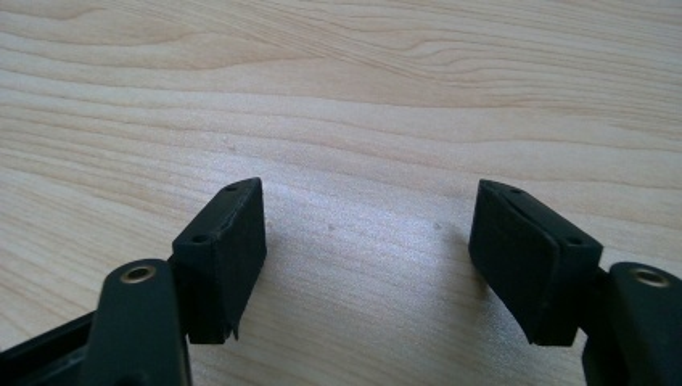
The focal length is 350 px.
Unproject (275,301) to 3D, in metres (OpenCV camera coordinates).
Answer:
(-0.018, 0.031, 0.098)

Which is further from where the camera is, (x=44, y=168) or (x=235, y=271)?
(x=44, y=168)

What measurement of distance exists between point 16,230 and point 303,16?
0.135 metres

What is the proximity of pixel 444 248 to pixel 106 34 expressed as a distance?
0.167 meters

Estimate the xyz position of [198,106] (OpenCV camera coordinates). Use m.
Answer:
(-0.054, -0.033, 0.133)

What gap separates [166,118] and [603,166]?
0.518 feet

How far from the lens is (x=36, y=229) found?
0.108m

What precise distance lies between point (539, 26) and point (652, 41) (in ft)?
0.156

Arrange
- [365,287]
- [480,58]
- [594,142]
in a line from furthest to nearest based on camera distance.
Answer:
1. [480,58]
2. [594,142]
3. [365,287]

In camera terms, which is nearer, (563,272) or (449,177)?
(563,272)

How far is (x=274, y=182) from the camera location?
0.383ft

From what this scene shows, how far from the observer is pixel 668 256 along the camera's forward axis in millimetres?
105

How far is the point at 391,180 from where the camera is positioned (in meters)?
0.117

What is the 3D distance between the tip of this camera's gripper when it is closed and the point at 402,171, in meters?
0.020

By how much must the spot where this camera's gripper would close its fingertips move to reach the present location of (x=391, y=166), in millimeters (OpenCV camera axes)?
(9, -16, 8)

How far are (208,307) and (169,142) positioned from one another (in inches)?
3.21

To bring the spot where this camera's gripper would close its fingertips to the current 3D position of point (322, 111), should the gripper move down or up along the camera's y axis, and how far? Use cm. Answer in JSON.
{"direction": "up", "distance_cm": 3.7}

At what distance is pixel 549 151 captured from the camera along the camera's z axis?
4.85 inches

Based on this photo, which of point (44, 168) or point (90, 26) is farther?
point (90, 26)

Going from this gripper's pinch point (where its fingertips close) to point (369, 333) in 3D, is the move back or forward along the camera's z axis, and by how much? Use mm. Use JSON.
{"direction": "back", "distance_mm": 18}

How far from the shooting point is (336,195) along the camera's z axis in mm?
114

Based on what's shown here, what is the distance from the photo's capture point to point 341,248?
106 millimetres

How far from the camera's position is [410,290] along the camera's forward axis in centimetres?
10.0

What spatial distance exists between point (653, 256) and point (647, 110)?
0.062m

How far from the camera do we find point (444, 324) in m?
0.095

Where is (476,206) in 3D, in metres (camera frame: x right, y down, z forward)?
(0.035, 0.004, 0.091)

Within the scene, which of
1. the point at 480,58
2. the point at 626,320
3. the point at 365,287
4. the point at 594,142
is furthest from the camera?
the point at 480,58
